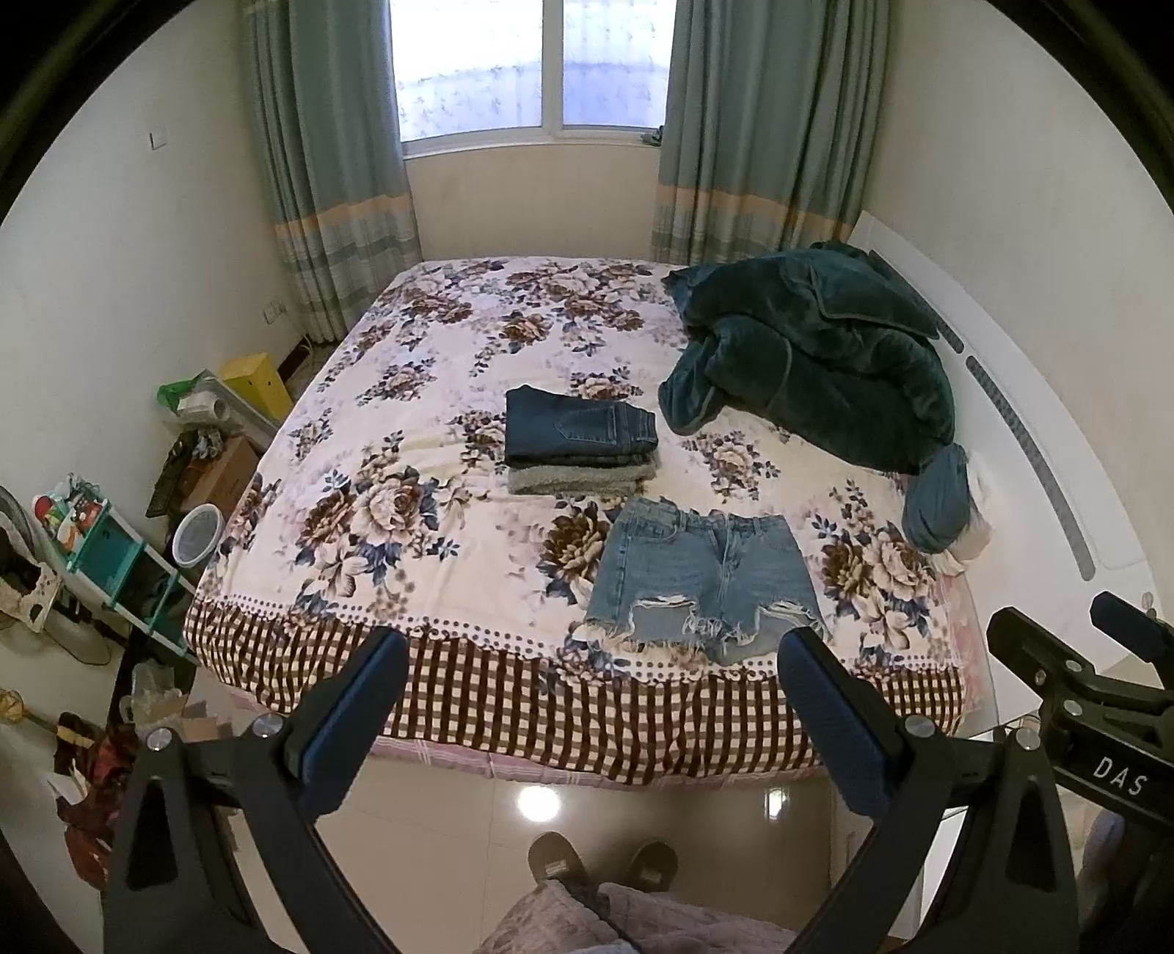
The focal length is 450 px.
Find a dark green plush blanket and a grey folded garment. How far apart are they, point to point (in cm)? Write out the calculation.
Dark green plush blanket: at (815, 353), depth ≈ 70.7 cm
Grey folded garment: at (580, 479), depth ≈ 65.6 cm
Difference in the image plane ≈ 48.2 cm
Depth difference = 70.7 − 65.6 = 5.1 cm
Straight-line distance = √(difference in the image plane² + depth difference²) = √(48.2² + 5.1²) = 48.5 cm
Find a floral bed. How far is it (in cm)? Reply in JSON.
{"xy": [412, 514], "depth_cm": 64.1}
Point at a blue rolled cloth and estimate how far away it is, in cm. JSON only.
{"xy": [936, 500], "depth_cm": 60.8}
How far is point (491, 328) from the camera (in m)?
0.95
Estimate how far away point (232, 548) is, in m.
0.60
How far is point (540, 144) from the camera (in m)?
1.03
